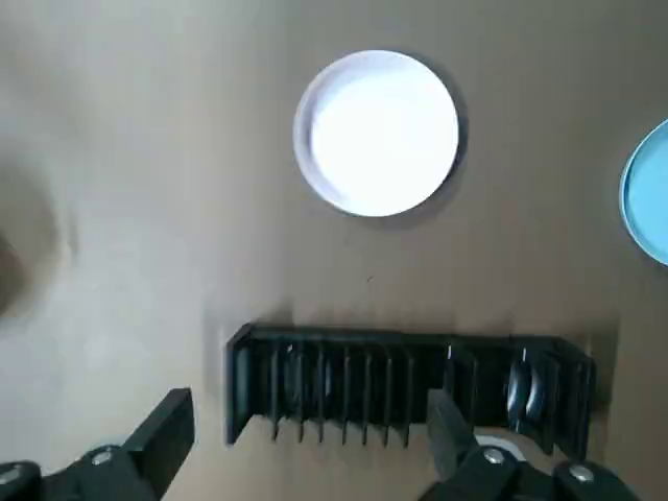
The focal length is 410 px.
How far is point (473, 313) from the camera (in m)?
0.50
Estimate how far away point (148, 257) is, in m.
0.52
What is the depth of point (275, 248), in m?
0.51
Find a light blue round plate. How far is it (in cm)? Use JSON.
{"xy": [648, 193], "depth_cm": 47.4}
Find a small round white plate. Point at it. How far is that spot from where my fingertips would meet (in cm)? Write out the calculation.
Where the fingertips would meet: at (313, 393), depth ≈ 15.6 cm
Small round white plate: at (376, 130), depth ≈ 48.2 cm
Forward = object depth − fingertip depth = 48.2 − 15.6 = 32.6 cm
Right of the fingertips ≈ 5.7 cm
Down from the fingertips ≈ -19.9 cm
Total distance = √(forward² + right² + down²) = √(32.6² + 5.7² + (-19.9)²) = 38.6 cm
